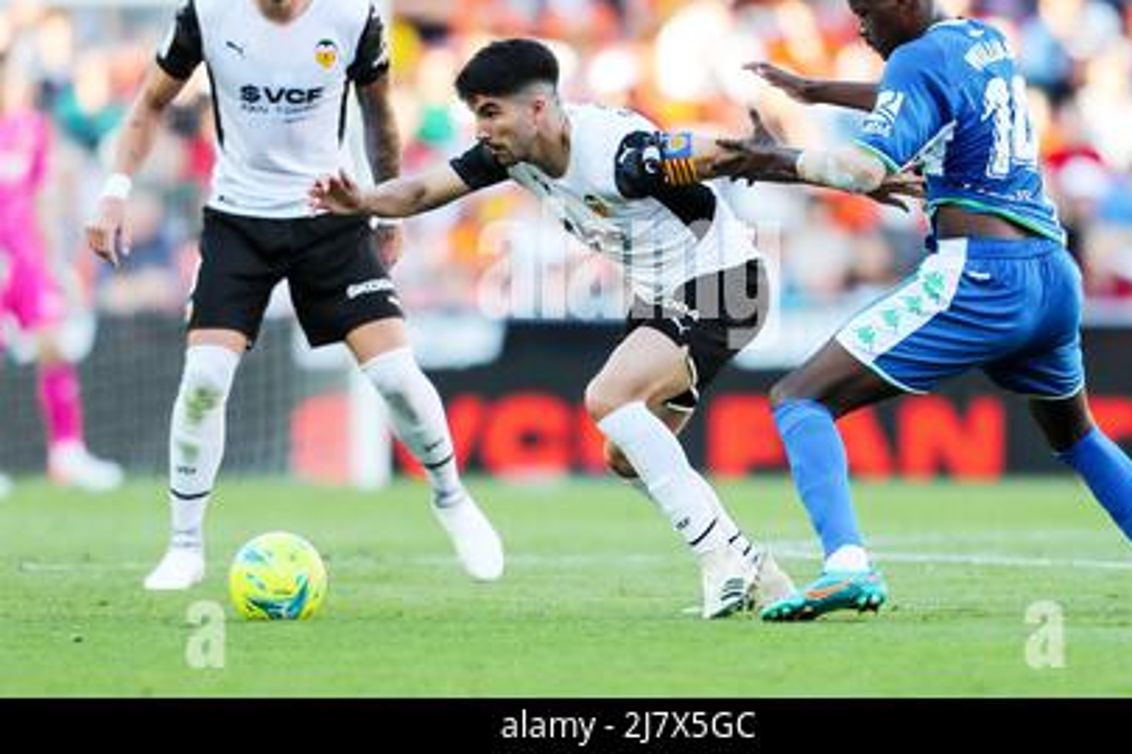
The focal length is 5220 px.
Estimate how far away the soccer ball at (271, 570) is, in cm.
1718.7
